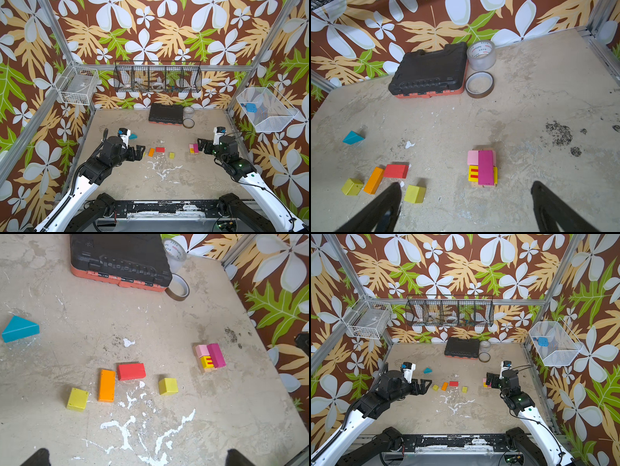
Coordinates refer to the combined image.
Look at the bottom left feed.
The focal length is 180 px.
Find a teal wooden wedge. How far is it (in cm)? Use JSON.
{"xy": [20, 329], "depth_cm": 31.1}
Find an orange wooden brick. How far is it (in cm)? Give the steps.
Position in the image: (107, 385)
Endpoints: (105, 401), (107, 370)
Span in pixels = sqrt((107 - 105)^2 + (401 - 370)^2) = 31 px
True span ≈ 5.8 cm
Distance = focal length * true span / span in pixels = 180 * 5.8 / 31 = 33.7 cm
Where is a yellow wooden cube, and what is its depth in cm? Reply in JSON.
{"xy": [77, 398], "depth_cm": 30.4}
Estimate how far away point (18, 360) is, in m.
0.316
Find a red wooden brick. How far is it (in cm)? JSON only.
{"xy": [131, 370], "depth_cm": 38.2}
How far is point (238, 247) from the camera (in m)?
0.762
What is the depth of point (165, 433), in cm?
37.5
